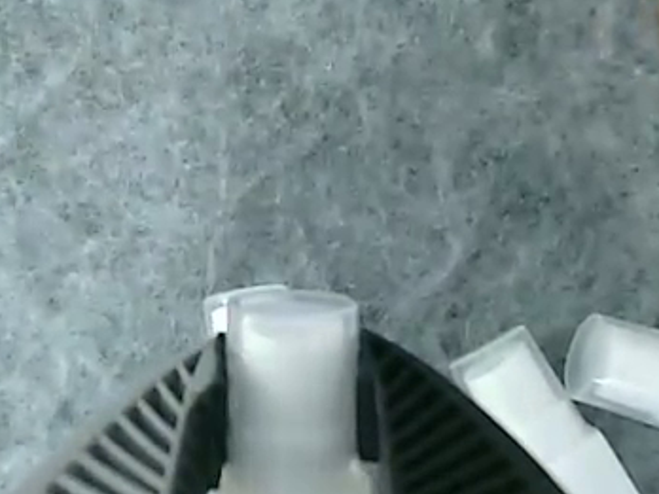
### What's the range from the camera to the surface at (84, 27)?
19.7 centimeters

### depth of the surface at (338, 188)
18.7 centimeters

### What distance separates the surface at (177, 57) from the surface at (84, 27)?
2.3 centimeters

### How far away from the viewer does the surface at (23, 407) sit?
18.6 centimeters

